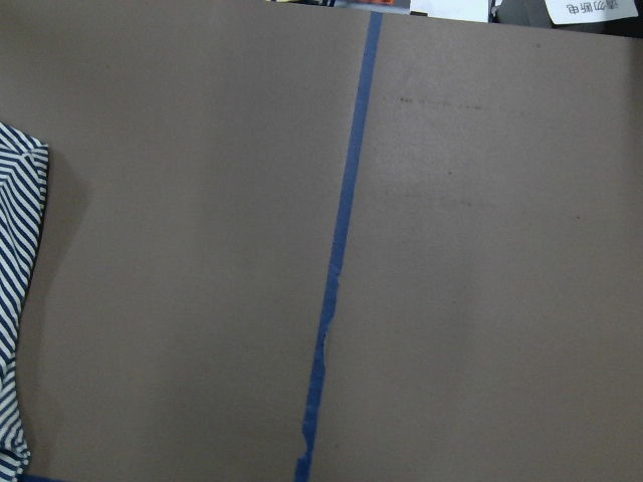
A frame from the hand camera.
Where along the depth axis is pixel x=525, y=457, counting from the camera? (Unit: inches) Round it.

About 12 inches.

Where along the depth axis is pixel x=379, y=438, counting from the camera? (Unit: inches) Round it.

About 13 inches.

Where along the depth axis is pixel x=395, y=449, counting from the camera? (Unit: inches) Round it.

About 13 inches.

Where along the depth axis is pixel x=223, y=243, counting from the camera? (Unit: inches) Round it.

About 14 inches.

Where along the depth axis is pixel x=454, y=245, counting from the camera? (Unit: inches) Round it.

About 14 inches.

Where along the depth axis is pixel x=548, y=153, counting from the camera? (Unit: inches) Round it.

About 14 inches.

